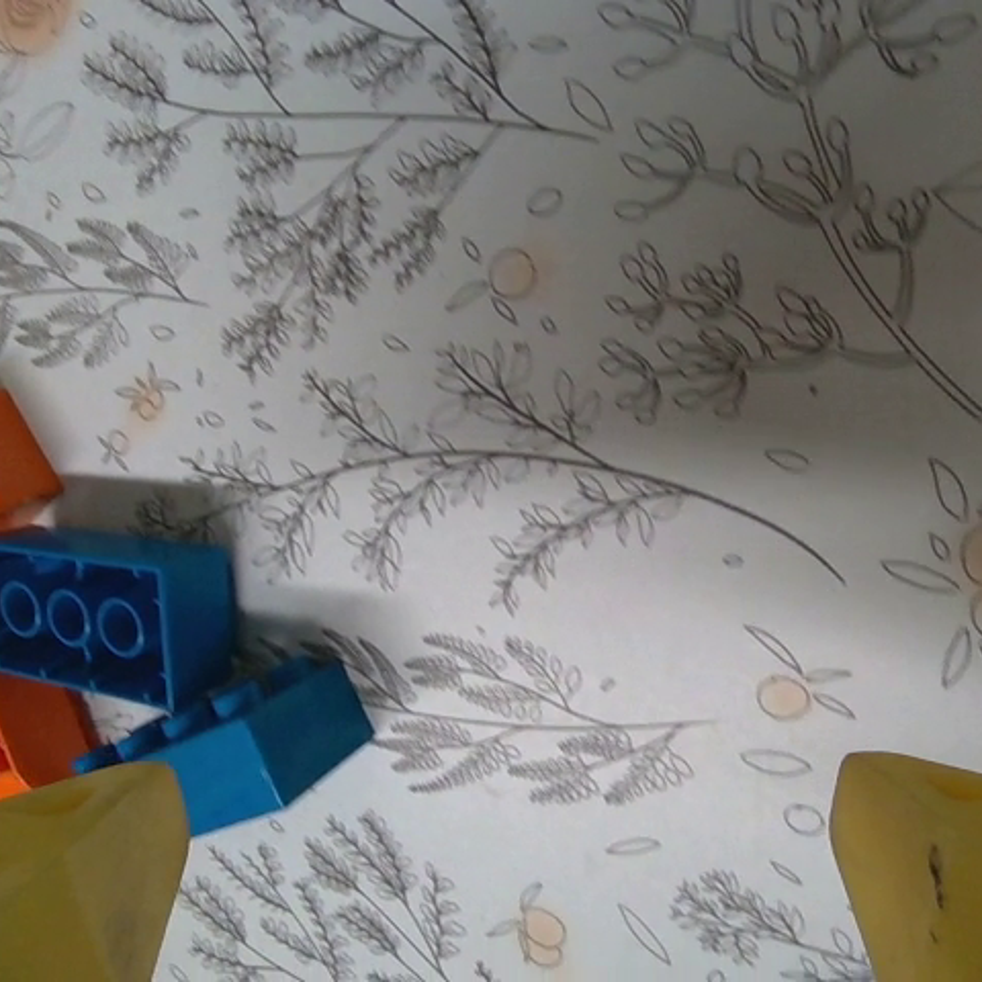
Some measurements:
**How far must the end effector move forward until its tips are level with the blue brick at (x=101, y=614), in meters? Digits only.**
0.076

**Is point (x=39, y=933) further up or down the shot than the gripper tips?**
Down.

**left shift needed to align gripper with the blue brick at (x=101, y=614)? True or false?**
True.

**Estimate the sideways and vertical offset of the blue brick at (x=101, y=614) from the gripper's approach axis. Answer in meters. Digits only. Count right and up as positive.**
-0.087, -0.026

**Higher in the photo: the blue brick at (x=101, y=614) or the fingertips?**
The blue brick at (x=101, y=614).

